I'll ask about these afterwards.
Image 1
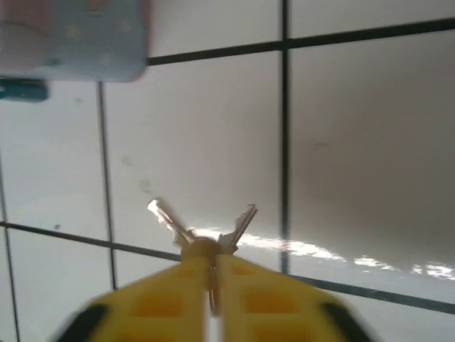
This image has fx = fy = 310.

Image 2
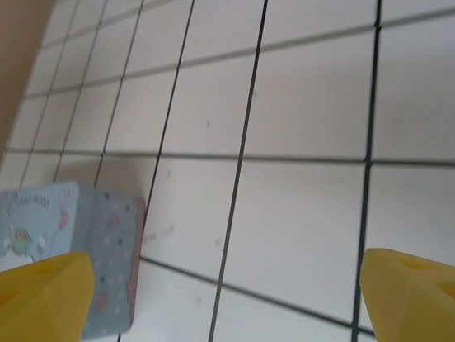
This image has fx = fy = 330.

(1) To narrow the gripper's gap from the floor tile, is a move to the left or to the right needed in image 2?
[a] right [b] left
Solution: a
